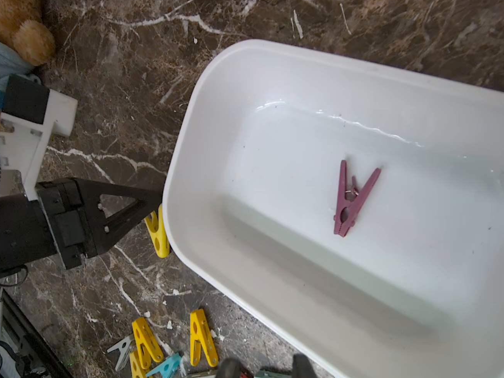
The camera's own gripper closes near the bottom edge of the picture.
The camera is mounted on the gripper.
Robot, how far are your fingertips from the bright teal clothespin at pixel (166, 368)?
roughly 0.260 m
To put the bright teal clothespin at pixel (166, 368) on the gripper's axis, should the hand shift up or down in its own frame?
down
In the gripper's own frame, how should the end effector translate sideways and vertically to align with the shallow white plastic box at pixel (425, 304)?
0.117 m right; 0.046 m down
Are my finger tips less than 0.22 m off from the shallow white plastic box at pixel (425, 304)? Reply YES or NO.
YES
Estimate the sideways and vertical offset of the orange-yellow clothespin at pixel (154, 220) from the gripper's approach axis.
0.129 m left; 0.042 m down
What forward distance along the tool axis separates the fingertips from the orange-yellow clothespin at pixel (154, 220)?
roughly 0.203 m
